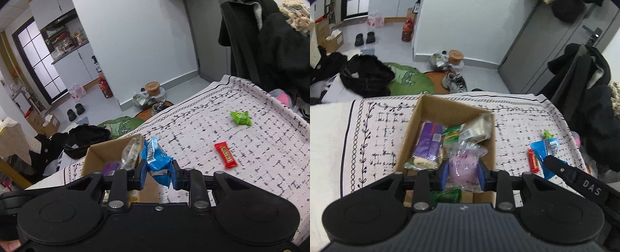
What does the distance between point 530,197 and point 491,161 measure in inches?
6.88

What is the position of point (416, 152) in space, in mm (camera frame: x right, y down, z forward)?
(-79, 39, 235)

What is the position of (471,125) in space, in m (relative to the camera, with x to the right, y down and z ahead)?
(0.015, -0.008, 0.273)

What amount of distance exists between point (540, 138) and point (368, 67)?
3.310 feet

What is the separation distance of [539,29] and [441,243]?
4.647 feet

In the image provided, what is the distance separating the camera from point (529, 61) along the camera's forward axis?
109.0cm

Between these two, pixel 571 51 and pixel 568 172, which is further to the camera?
pixel 571 51

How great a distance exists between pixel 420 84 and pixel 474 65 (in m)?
0.663

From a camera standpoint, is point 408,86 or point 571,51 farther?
point 408,86

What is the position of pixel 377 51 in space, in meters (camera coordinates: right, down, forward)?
(-0.861, -0.776, 1.093)

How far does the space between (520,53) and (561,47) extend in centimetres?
45.6

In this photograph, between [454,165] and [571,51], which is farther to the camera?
[571,51]

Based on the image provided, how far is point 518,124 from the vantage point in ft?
1.397

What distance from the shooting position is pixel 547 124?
0.473m

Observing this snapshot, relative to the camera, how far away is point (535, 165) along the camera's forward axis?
351 millimetres

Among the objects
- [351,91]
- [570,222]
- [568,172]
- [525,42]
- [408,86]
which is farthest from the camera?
[525,42]

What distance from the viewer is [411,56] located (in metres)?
1.178

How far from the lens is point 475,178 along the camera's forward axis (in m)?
0.131

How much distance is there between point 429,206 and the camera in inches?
2.36

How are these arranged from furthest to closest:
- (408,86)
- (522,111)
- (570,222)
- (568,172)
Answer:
(408,86), (522,111), (568,172), (570,222)

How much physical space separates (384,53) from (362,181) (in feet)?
4.394

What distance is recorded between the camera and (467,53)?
1270mm

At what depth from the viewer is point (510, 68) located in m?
1.327
